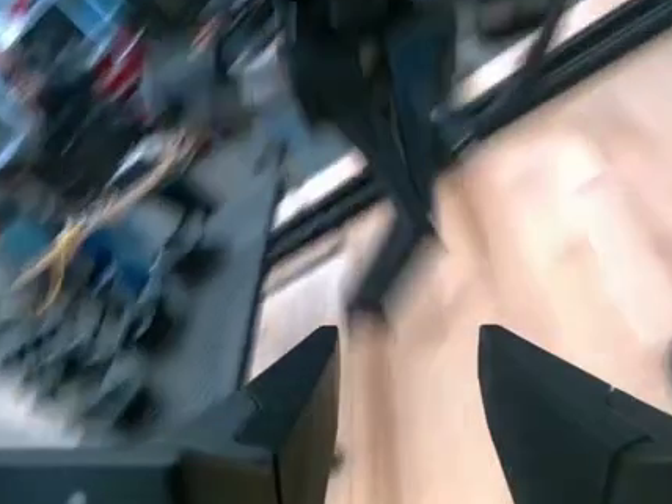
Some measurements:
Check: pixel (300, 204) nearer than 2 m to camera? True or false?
True.

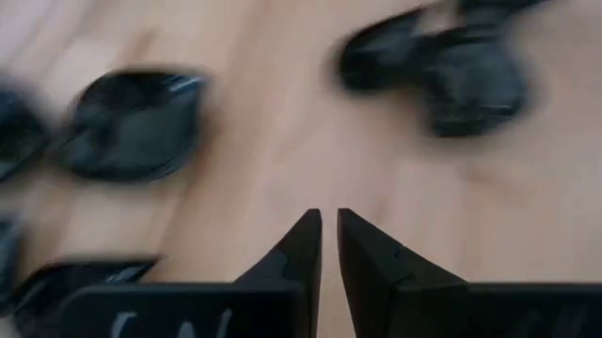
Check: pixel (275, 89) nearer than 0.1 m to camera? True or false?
False.

